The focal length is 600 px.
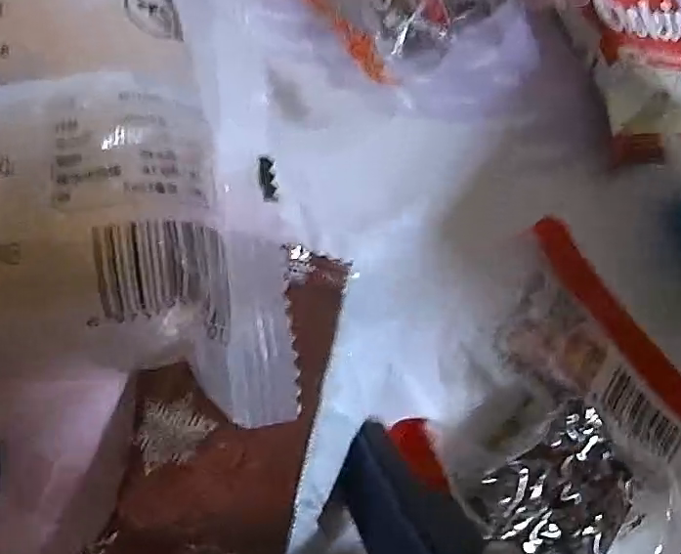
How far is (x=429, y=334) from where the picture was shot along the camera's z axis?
0.136 meters

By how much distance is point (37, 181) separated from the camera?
3.10 inches

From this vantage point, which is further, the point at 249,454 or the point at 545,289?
the point at 545,289

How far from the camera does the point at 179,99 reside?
9.3 centimetres

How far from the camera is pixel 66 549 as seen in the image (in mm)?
106

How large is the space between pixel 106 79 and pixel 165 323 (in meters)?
0.040

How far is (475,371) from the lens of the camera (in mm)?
137

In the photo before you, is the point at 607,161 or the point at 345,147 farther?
the point at 607,161

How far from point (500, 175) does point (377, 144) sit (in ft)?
0.111

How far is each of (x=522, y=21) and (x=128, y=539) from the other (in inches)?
6.67

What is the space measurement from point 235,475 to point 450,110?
102 millimetres

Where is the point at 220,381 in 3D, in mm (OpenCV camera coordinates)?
(-20, 18, 101)

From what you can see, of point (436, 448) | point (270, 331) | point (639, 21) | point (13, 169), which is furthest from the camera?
point (639, 21)

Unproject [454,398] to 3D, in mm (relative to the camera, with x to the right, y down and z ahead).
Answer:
(27, 27, 134)

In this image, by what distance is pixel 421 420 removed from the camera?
0.427 ft

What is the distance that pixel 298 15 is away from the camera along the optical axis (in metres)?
0.145

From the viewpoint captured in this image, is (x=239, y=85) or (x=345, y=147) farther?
(x=345, y=147)

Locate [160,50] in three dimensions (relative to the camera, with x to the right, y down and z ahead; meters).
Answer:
(-0.028, -0.038, 0.092)

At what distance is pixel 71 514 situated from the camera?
108mm

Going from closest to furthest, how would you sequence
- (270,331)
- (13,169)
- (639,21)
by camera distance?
(13,169) < (270,331) < (639,21)

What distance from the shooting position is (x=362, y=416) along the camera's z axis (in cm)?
12.8

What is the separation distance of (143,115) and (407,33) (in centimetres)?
7.7
